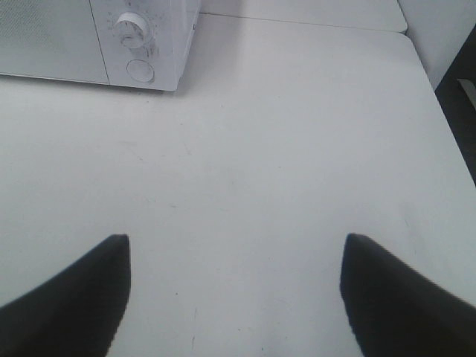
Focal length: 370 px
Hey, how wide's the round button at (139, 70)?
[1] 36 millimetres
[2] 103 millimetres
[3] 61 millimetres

1

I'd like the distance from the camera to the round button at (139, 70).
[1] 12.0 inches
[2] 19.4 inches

2

